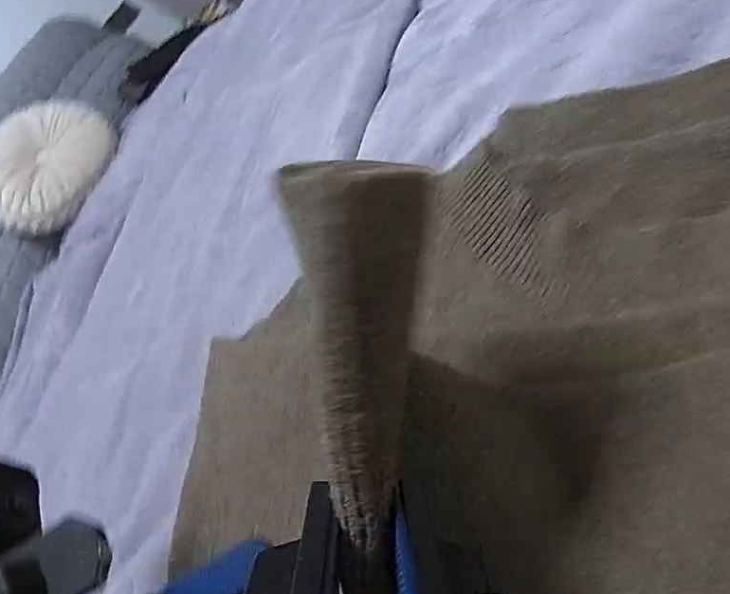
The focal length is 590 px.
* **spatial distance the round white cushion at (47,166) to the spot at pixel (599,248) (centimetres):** 135.4
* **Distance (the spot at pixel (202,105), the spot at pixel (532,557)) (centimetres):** 78.6
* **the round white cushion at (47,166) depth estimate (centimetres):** 121.2
